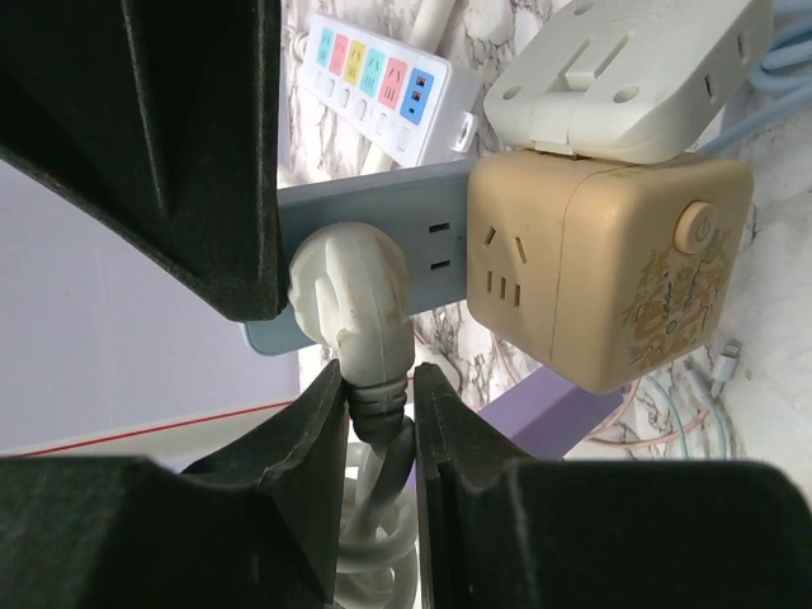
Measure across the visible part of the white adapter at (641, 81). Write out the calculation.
Real size ≈ 6.5 cm
Edges: (496, 81), (742, 81)
Size in pixels = 742 - 496 = 246 px
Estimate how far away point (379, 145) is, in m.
0.403
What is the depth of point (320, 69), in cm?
51.7
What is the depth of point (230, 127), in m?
0.102
